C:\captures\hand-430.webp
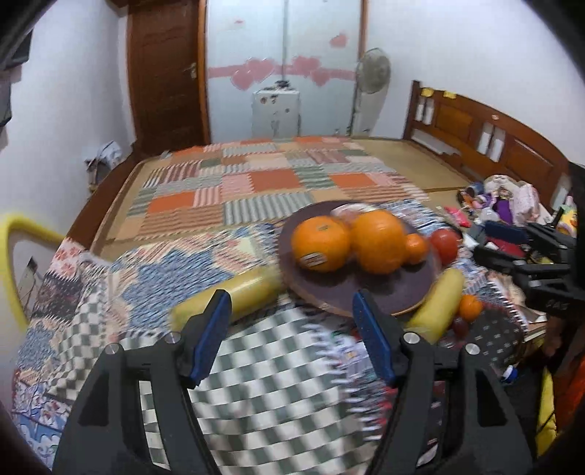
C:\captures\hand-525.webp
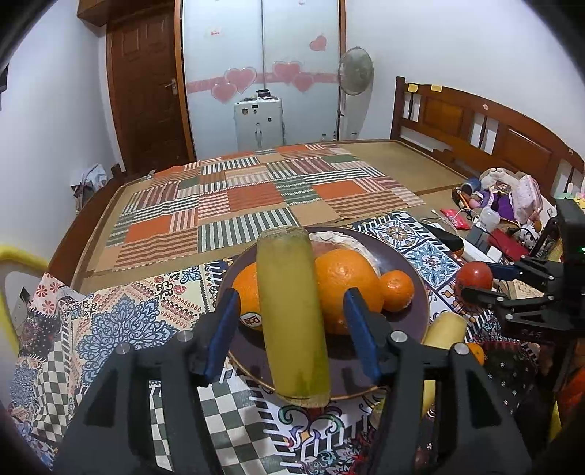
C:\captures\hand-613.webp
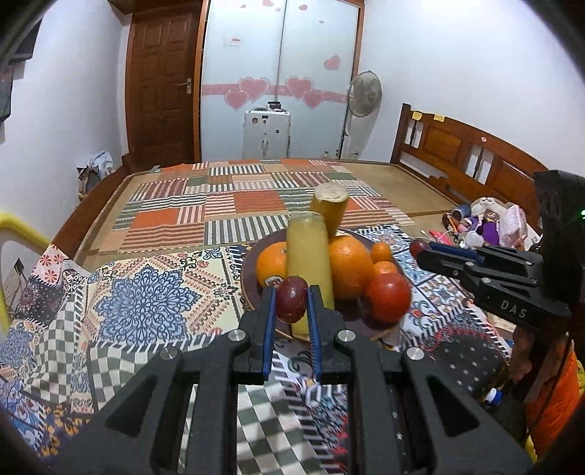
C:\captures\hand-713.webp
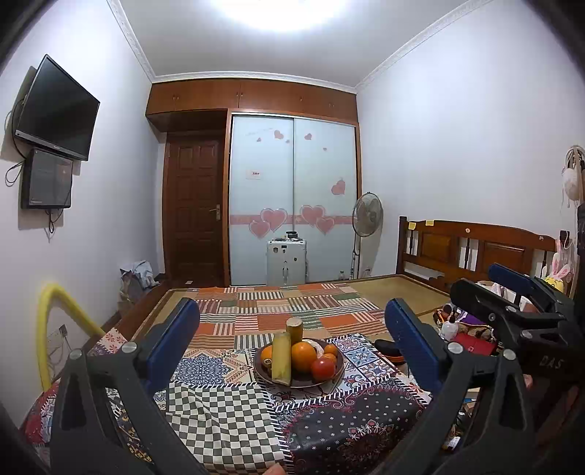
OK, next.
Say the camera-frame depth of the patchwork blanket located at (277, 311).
116.4 centimetres or so.

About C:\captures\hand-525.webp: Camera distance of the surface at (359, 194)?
77.6 centimetres.

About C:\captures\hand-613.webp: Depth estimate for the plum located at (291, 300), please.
Maybe 11.0 centimetres.

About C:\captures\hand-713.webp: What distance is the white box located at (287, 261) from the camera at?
204.3 centimetres.

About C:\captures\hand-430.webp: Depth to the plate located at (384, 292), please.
About 21.6 centimetres from the camera.

